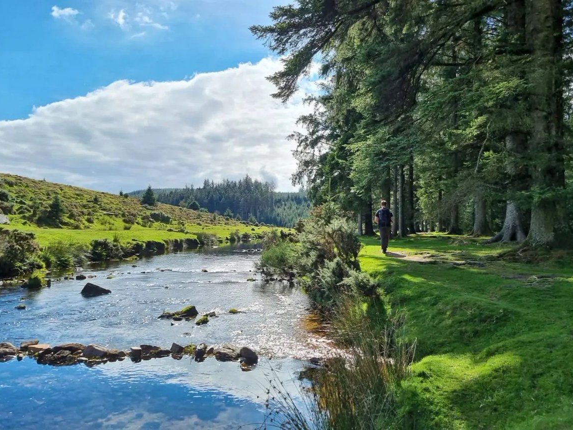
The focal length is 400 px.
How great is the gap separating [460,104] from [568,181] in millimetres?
6051

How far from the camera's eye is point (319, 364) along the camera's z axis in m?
8.77

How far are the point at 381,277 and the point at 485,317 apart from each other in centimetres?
457

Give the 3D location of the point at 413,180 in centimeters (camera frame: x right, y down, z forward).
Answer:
(1212, -332, 3781)

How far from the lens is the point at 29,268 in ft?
73.0

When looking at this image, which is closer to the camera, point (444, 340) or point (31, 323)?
point (444, 340)

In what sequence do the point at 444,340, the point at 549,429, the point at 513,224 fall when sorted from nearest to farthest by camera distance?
the point at 549,429 → the point at 444,340 → the point at 513,224

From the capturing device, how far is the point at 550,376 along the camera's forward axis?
195 inches

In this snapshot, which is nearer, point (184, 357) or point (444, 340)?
point (444, 340)

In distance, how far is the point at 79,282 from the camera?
823 inches

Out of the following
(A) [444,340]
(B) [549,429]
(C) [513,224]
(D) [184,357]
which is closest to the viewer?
(B) [549,429]

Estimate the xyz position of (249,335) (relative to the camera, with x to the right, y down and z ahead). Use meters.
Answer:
(-1.07, 3.51, 11.51)

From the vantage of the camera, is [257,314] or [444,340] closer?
[444,340]

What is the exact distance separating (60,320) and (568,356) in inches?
543

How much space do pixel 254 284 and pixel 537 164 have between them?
47.9ft

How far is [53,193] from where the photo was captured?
65.6 m

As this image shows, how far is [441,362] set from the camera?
6194 millimetres

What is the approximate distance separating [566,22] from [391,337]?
1497 centimetres

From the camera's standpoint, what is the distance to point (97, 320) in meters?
13.4

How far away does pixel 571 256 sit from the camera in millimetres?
11194

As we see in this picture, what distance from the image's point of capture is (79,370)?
29.7ft

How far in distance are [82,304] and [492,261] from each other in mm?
15185

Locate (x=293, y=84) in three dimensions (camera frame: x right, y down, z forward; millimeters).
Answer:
(300, -5381, 16300)
